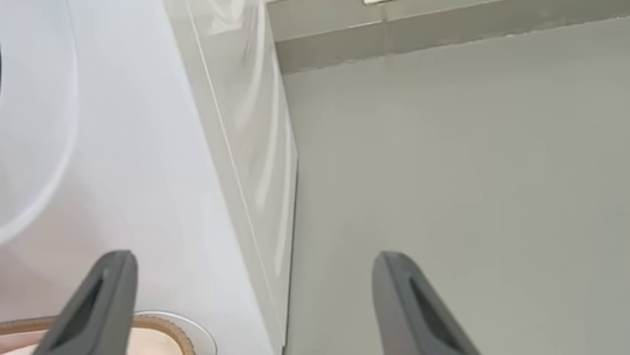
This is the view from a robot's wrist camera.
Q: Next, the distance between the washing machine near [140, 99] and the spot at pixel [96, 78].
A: Straight line: 0.034 m.
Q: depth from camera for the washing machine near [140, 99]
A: Looks like 0.434 m.
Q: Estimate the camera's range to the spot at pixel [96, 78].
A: The depth is 0.425 m.
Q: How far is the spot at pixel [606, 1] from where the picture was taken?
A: Somewhere near 1.239 m.
